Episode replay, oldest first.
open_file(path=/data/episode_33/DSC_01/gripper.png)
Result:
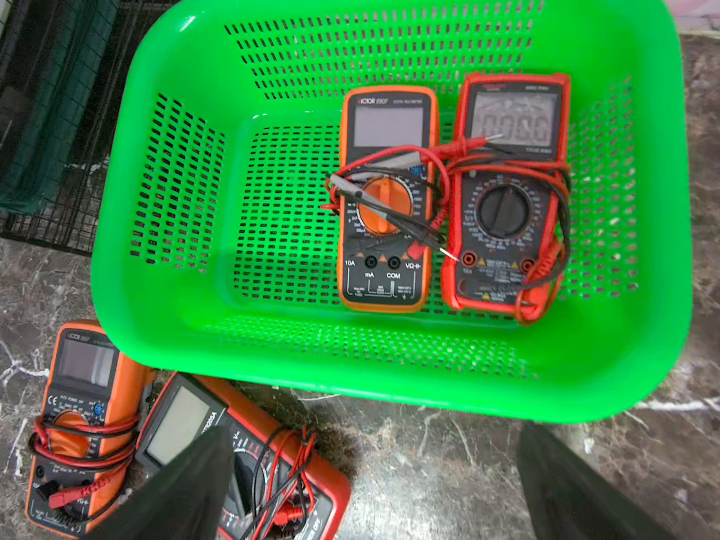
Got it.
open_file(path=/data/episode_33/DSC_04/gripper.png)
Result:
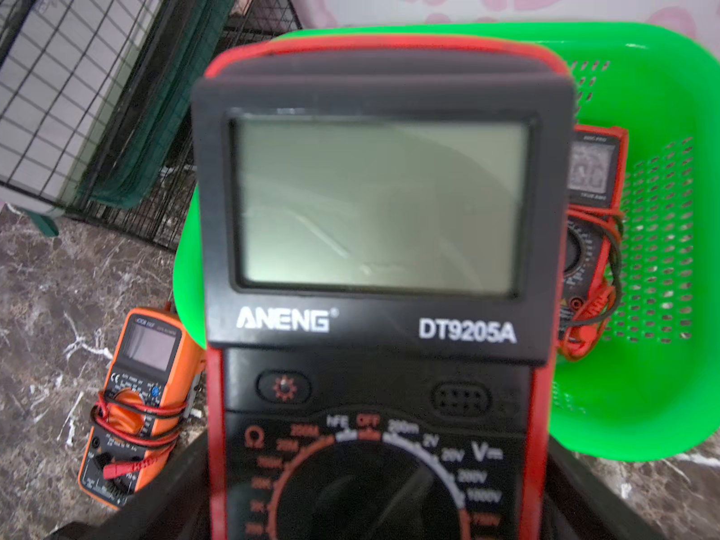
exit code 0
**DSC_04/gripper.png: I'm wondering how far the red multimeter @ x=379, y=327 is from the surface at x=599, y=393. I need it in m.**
0.218 meters

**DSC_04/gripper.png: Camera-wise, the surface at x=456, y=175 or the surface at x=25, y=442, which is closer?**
the surface at x=456, y=175

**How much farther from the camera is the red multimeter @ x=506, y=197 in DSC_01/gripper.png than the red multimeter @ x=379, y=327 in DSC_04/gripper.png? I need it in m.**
0.152 meters

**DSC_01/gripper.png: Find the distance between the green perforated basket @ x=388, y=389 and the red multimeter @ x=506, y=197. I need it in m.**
0.146 meters

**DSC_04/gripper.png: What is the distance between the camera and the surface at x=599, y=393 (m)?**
0.195 meters

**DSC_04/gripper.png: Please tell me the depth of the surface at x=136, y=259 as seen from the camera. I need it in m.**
0.393 meters

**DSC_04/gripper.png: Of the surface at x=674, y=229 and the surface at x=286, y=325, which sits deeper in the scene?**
the surface at x=674, y=229

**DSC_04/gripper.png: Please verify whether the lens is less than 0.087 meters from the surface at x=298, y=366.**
yes

